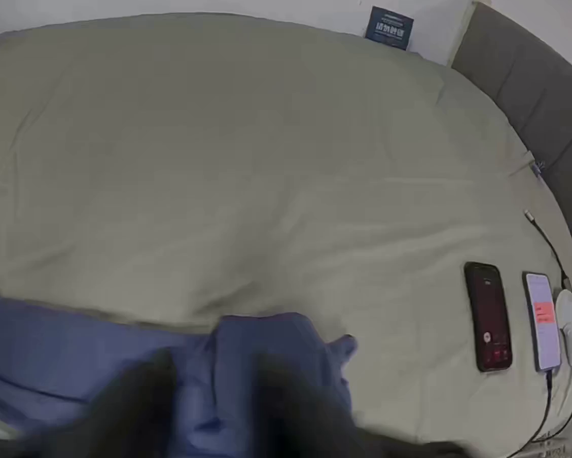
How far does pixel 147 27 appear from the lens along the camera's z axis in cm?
65.5

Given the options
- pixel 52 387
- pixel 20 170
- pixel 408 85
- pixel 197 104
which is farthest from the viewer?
pixel 408 85

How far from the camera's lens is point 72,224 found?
0.885 ft

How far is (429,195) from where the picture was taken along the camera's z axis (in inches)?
16.66

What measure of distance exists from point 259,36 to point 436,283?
736 millimetres

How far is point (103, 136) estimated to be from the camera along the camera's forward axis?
35.4 cm

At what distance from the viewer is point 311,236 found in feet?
1.10

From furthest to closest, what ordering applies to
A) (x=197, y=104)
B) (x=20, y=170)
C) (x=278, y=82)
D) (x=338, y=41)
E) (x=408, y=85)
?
(x=338, y=41) → (x=408, y=85) → (x=278, y=82) → (x=197, y=104) → (x=20, y=170)

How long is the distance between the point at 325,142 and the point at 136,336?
369mm

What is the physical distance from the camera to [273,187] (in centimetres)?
36.3

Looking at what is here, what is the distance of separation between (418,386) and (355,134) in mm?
378

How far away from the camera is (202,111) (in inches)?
16.65

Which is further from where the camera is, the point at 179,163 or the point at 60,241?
the point at 179,163

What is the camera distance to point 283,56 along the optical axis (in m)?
0.61

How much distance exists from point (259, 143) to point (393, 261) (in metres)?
0.24

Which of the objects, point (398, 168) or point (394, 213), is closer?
point (394, 213)

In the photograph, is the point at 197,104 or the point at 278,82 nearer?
the point at 197,104

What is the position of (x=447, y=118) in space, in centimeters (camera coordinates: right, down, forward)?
(38.9, -24.7, 58.7)

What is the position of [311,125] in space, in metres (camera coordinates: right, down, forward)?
(0.047, -0.168, 0.455)

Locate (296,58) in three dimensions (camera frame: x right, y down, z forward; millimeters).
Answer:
(44, -406, 619)

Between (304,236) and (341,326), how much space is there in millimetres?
110

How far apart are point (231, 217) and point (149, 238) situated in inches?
3.79

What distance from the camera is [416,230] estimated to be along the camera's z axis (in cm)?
37.9
